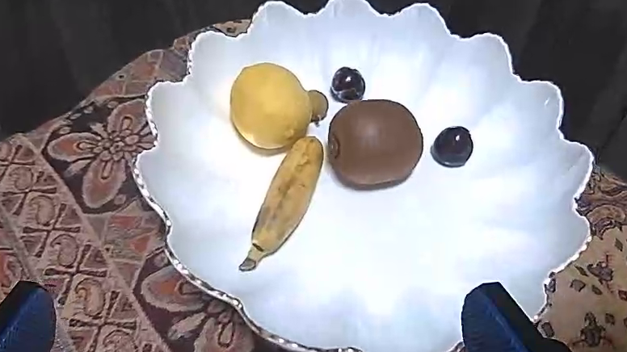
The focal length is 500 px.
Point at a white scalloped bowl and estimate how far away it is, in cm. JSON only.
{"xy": [374, 275], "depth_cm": 29.1}
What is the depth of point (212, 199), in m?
0.315
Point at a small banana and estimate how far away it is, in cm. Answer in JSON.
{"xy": [293, 184], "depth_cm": 30.2}
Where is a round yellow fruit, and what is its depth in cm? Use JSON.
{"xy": [271, 108], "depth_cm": 32.8}
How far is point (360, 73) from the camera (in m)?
0.388
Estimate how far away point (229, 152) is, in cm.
34.6
